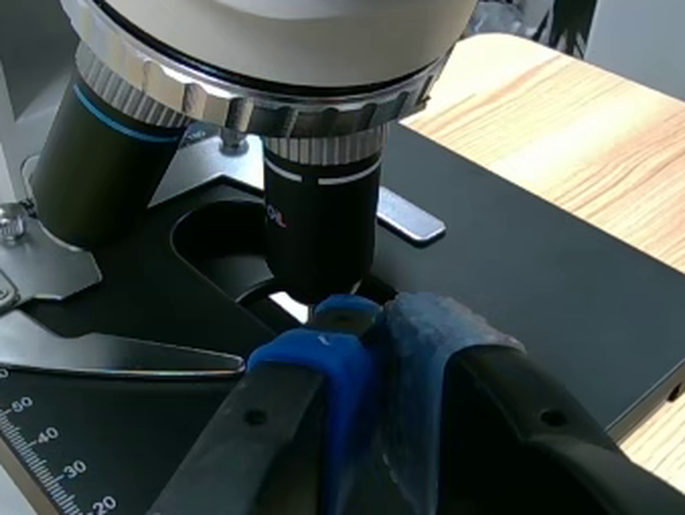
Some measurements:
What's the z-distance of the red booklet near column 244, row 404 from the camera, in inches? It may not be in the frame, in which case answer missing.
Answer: missing
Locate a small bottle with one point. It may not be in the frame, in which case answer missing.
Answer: missing
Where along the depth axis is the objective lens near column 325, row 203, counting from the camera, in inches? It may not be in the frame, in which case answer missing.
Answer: 5.7 inches
